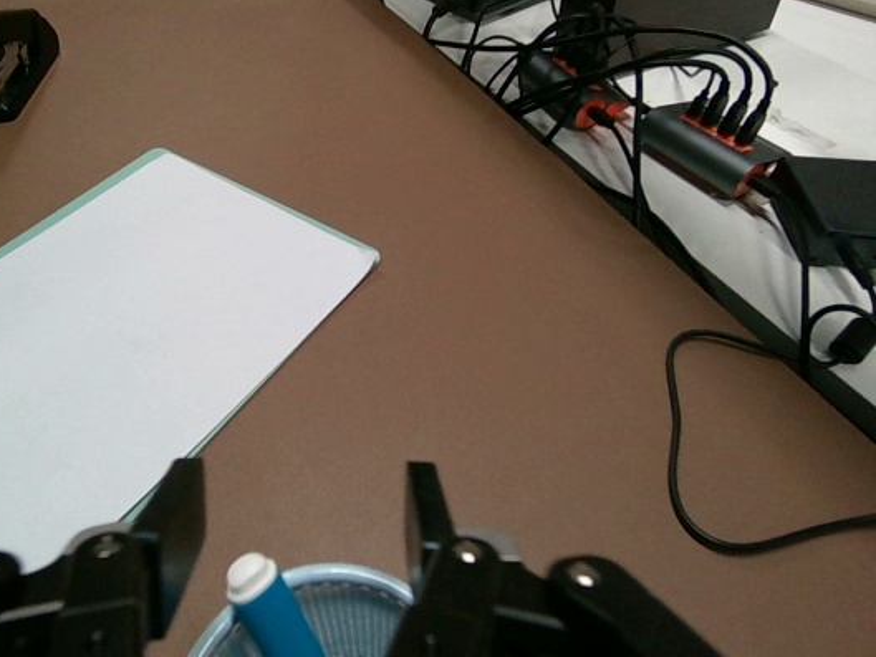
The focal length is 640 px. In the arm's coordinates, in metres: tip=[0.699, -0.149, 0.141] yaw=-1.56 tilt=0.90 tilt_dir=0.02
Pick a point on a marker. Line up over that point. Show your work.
Marker: pixel (267, 609)
Where the gripper would land: (317, 556)
Gap right in the image: about -0.010 m
Gap up in the image: about -0.022 m
Image right, in the arm's axes = (cos(yaw), sin(yaw)) = (cos(-1.56), sin(-1.56)) = (0.011, -1.000)
Image up, in the arm's axes = (-sin(yaw), cos(yaw)) = (1.000, 0.011)
Move = gap right * image right + gap up * image up = -0.010 * (0.011, -1.000) + (-0.022) * (1.000, 0.011) = (-0.022, 0.010) m
Target = tip + move = (0.699, -0.149) + (-0.022, 0.010) = (0.677, -0.139) m
Distance to move = sqrt((-0.022)^2 + 0.010^2) = 0.024 m
Lined up before the move (within 0.02 m)? 0.024 >= 0.02, so no
